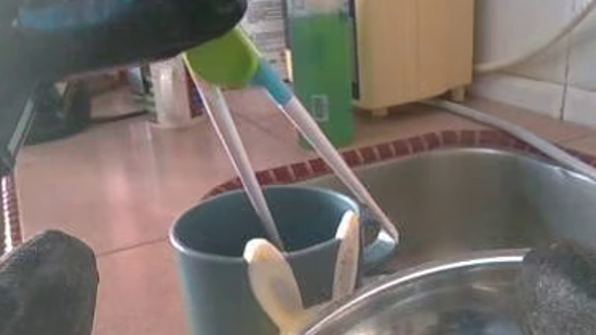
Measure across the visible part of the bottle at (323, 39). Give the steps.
Real span: about 5.8 cm
Opposite edges: (291, 42), (350, 37)
Span in pixels = sqrt((350 - 291)^2 + (42 - 37)^2) = 59 px
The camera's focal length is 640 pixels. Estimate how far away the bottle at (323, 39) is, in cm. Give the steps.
Depth = focal length * real span / span in pixels = 640 * 5.8 / 59 = 62.9 cm
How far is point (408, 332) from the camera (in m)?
0.218
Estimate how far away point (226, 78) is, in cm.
23.4
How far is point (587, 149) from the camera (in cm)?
59.6
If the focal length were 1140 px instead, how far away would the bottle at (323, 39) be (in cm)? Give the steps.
Depth = focal length * real span / span in pixels = 1140 * 5.8 / 59 = 112.1 cm
